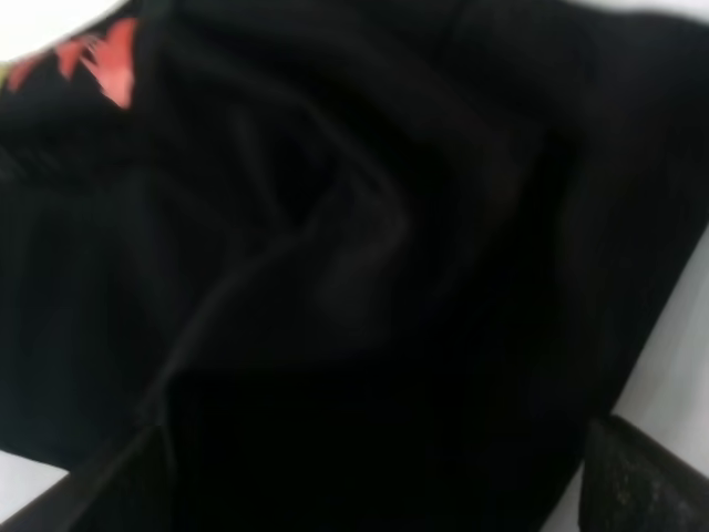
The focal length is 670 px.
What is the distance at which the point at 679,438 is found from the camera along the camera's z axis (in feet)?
0.452

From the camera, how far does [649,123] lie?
143 mm

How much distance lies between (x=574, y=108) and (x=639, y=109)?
13 mm

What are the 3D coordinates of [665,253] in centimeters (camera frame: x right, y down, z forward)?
(6.4, -0.3, 14.1)

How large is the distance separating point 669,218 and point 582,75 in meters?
0.036

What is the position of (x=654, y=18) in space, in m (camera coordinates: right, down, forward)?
(0.064, -0.053, 0.146)

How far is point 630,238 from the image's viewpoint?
0.144 m

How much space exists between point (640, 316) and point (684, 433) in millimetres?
25

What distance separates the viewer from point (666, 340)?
140mm

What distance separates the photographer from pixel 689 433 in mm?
137

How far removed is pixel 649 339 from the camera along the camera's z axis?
142 mm

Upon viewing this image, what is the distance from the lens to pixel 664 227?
14.2 cm

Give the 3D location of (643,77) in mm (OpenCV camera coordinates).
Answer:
(61, -40, 145)

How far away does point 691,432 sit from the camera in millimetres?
137

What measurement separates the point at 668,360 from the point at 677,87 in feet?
0.186

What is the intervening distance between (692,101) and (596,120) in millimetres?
19

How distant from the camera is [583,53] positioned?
0.150 meters
